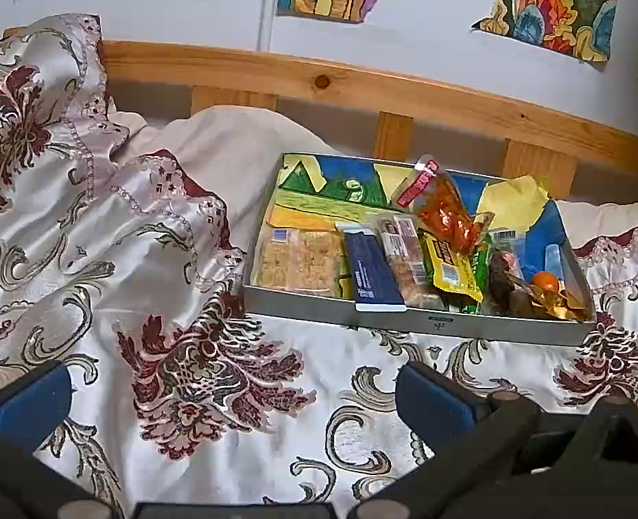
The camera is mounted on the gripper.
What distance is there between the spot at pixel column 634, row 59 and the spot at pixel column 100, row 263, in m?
0.799 metres
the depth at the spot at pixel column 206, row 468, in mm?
280 millimetres
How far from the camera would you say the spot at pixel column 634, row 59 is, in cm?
64.8 centimetres
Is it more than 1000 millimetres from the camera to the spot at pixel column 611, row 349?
no
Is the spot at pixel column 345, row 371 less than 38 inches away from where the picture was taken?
yes
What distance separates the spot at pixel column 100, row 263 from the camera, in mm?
370 millimetres
